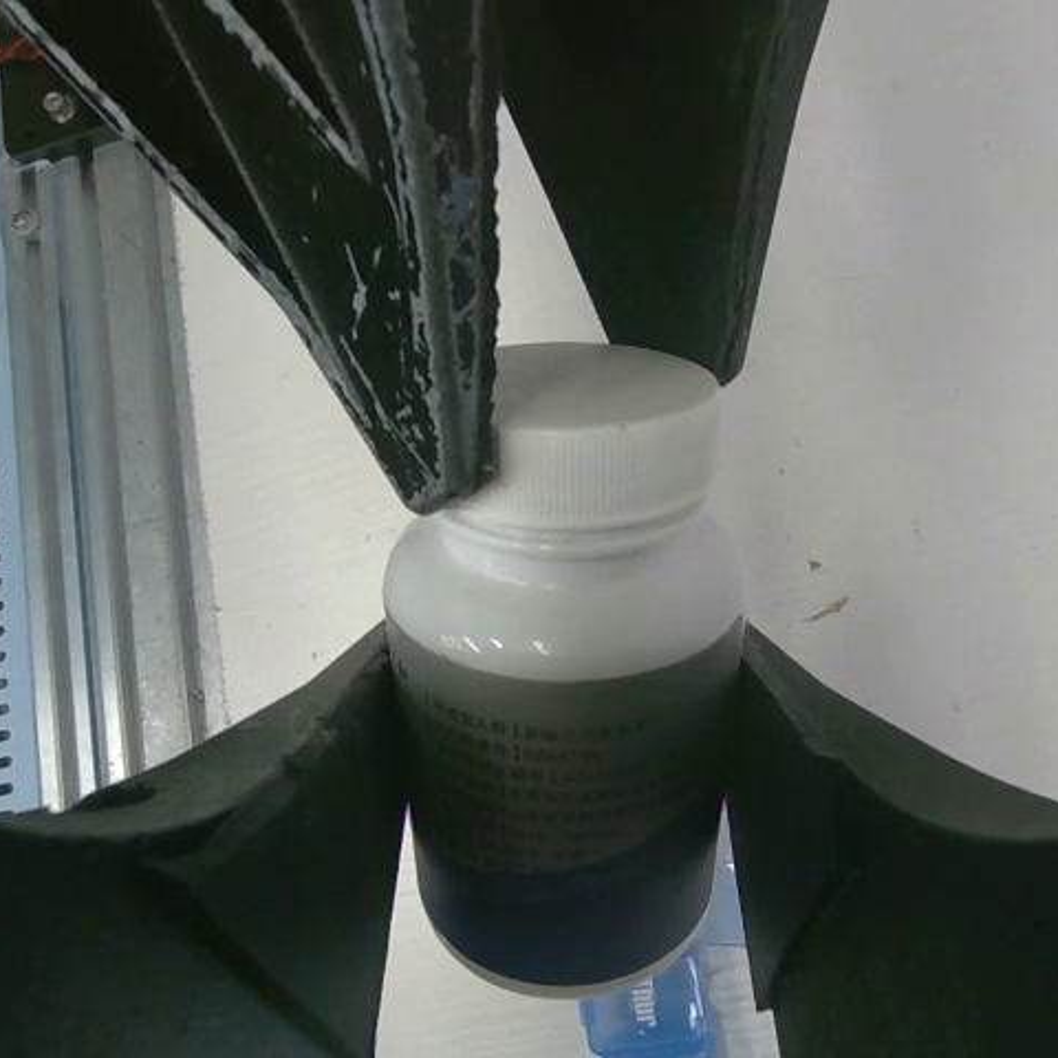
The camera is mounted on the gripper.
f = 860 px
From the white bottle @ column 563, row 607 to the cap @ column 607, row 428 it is 2.2 cm.
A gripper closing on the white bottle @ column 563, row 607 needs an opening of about 4.5 cm.
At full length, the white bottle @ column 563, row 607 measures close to 9.3 cm.
